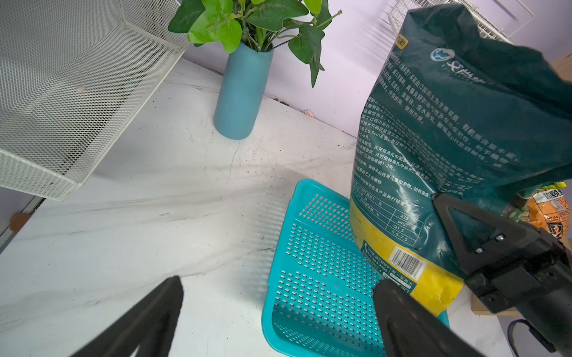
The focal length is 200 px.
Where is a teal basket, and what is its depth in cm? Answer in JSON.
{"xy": [318, 314], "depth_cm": 38.5}
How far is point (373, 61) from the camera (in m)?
0.526
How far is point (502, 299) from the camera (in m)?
0.172
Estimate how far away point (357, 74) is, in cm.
55.5
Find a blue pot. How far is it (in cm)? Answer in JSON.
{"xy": [247, 70], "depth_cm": 35.8}
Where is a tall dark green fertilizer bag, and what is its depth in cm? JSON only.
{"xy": [465, 125], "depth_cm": 18.3}
